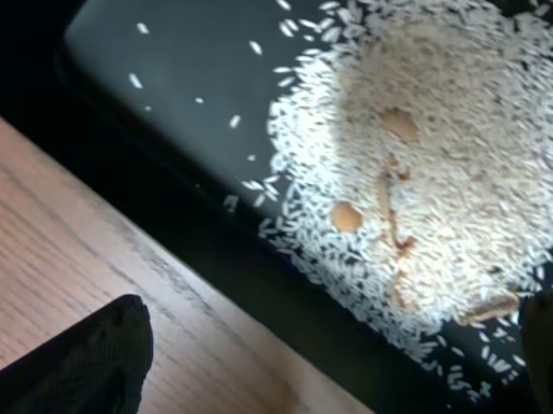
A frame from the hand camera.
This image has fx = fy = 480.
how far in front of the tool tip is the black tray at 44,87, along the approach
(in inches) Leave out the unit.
4.6
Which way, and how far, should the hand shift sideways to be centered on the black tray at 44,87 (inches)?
left: 4.7
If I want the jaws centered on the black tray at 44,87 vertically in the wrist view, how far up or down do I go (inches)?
up: 0.3
